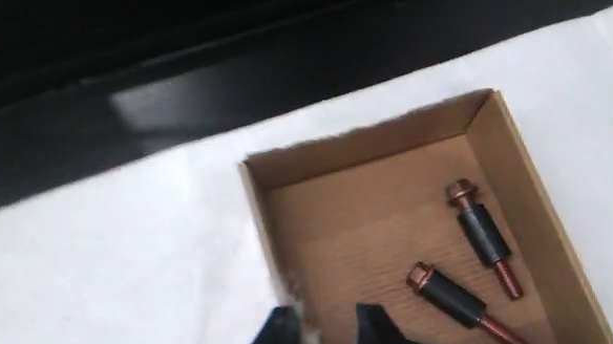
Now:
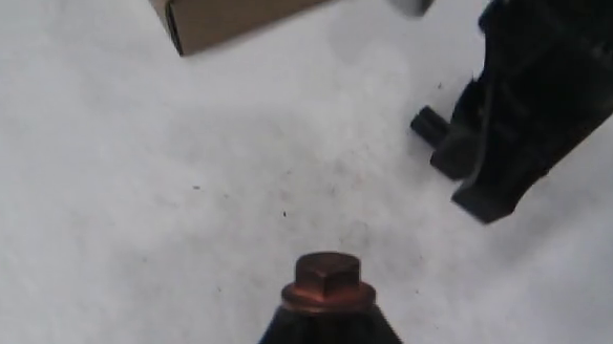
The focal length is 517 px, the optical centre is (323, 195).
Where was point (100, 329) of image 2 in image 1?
out of view
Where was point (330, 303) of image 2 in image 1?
moved
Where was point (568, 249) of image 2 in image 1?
out of view
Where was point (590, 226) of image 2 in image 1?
out of view
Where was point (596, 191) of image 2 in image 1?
out of view
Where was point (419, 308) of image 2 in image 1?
out of view
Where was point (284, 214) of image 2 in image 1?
out of view
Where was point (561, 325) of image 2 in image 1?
out of view
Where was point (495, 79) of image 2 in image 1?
moved
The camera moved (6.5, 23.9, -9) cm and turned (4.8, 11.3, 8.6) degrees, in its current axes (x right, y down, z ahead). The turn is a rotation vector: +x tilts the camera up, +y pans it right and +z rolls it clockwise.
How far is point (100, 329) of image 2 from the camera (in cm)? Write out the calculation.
Same point in image 1: out of view, so can't triangulate
Estimated depth ≈ 29.6 cm
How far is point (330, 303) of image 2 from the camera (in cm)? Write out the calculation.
Same point in image 1: it moved, so can't triangulate
Estimated depth ≈ 10.3 cm
